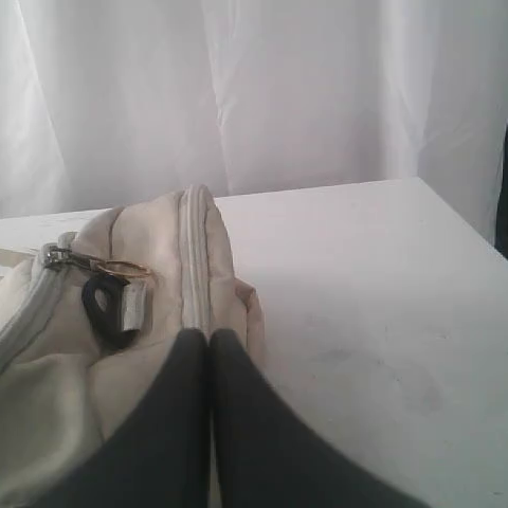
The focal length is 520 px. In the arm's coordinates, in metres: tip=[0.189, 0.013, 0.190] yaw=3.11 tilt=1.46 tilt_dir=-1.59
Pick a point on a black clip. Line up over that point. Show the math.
Black clip: at (110, 311)
Spot straight below the gripper: below the picture
Gap right in the picture ~ -0.051 m
Gap up in the picture ~ 0.131 m
Picture right, in the arm's axes = (cos(yaw), sin(yaw)) = (cos(3.11), sin(3.11)) = (-1.000, 0.032)
Picture up, in the arm's axes = (-sin(yaw), cos(yaw)) = (-0.032, -1.000)
Move = gap right * picture right + gap up * picture up = -0.051 * (-1.000, 0.032) + 0.131 * (-0.032, -1.000) = (0.047, -0.133) m
Goal = tip + move = (0.189, 0.013) + (0.047, -0.133) = (0.236, -0.120) m
Length of the move = sqrt(0.047**2 + (-0.133)**2) = 0.141 m
Lined up before moving (within 0.02 m)? 0.141 >= 0.02, so no
